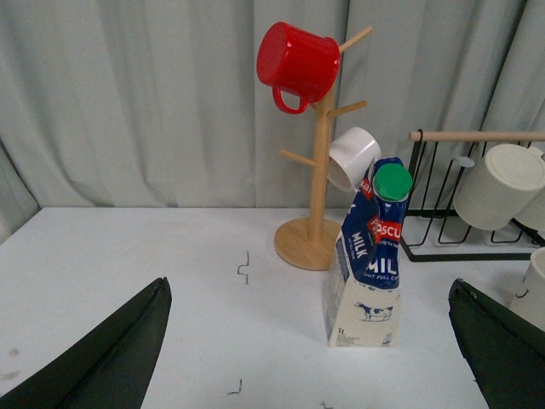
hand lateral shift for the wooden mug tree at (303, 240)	right: 40 millimeters
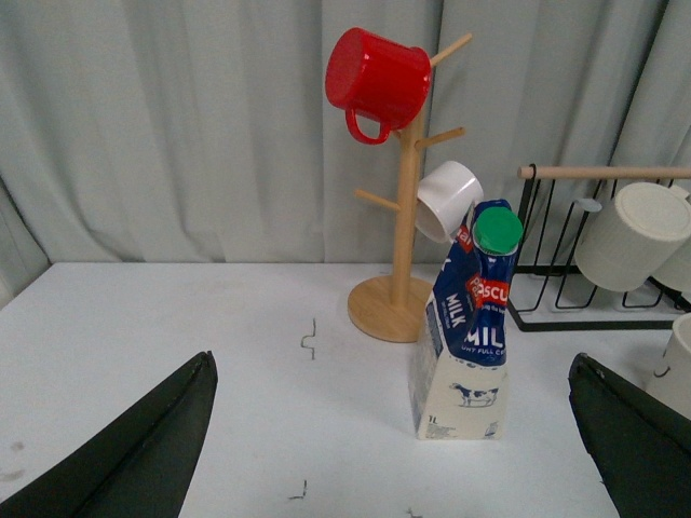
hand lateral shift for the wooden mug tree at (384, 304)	right: 40 millimeters
